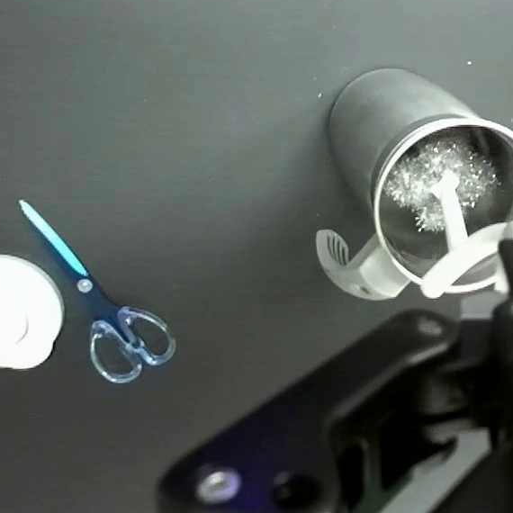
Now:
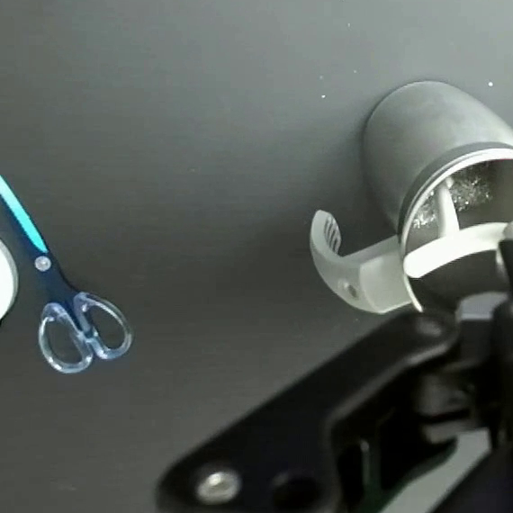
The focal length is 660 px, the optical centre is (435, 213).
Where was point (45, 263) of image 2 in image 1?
[87, 285]
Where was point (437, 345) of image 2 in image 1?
on the gripper
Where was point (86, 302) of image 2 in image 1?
[129, 315]
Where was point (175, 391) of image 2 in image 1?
[221, 384]
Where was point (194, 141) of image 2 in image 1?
[208, 154]
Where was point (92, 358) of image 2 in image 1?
[142, 366]
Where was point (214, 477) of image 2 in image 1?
on the gripper
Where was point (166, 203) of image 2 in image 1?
[189, 214]
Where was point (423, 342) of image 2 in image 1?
on the gripper
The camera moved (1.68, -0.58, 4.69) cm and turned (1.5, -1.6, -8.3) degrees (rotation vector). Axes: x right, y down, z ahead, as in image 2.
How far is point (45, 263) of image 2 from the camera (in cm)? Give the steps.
Same point in image 1: (87, 285)
Lens distortion: small
With the camera's turn undone = (87, 285) rotated by (-1.5, 1.6, 8.3) degrees = (102, 252)
Parallax in x = 102 − 45 = 57 px
Pixels from centre = 102 − 435 = -333 px
Depth = (focal length × move right − pixels from centre × move ahead) / parallax = (660 × 1.68 − (-333) × 4.69) / 57 = (1108.8 − (-1561.77)) / 57 = 2670.57 / 57 = 46.9 cm
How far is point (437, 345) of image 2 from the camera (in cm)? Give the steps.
Same point in image 1: it moves with the camera, so can't triangulate
Depth ≈ 11.6 cm
